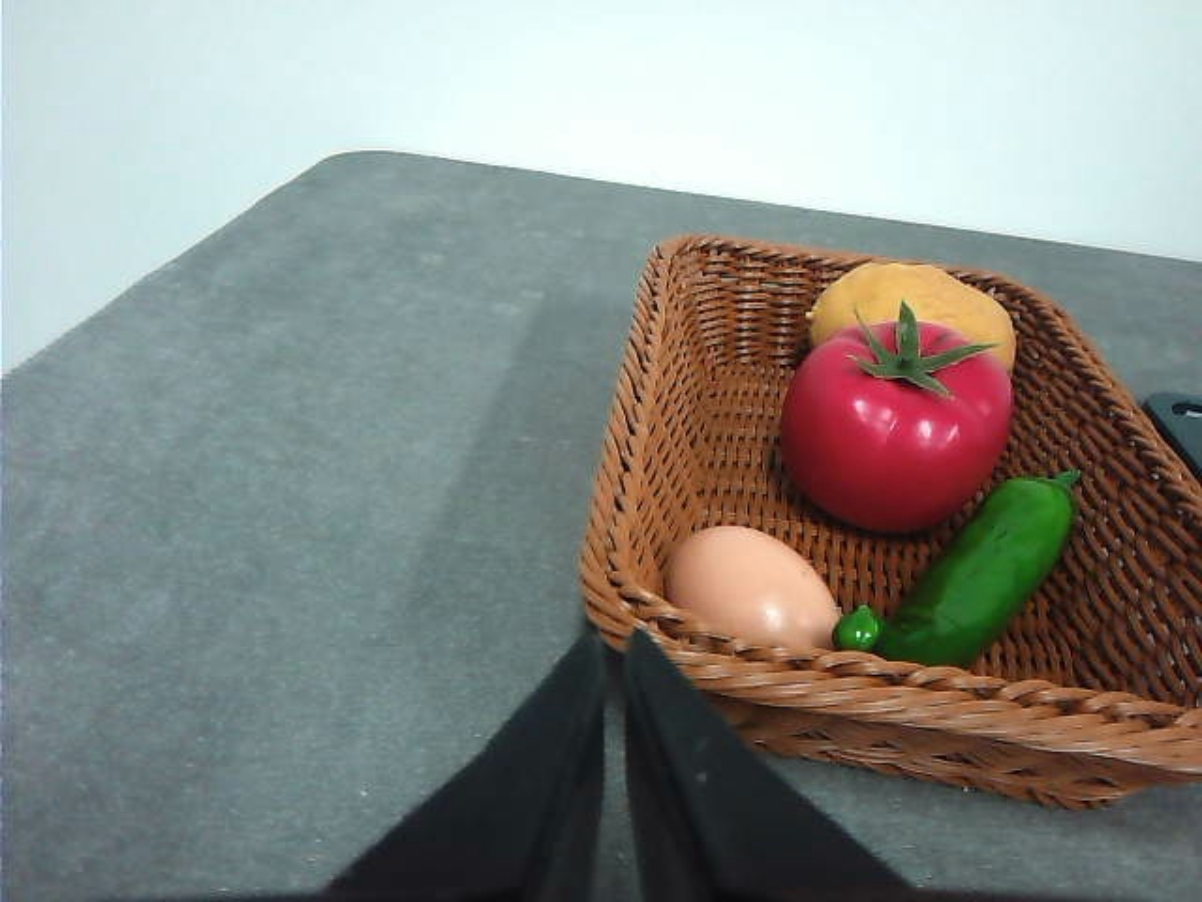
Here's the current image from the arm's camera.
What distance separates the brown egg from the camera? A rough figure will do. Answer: Approximately 25 cm.
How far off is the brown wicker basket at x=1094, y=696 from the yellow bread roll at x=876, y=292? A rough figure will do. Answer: Approximately 22 cm.
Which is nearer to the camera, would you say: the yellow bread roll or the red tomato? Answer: The red tomato.
